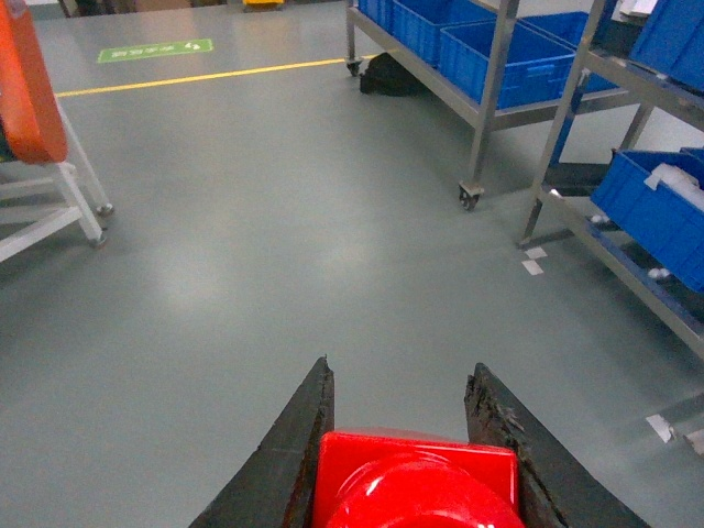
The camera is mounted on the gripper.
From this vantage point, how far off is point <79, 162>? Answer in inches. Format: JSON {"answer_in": 62}
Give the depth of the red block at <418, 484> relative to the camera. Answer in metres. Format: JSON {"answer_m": 0.07}
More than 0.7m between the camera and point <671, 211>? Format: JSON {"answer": true}
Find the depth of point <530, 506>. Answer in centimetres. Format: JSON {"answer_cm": 7}
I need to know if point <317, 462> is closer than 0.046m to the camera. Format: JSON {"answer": false}
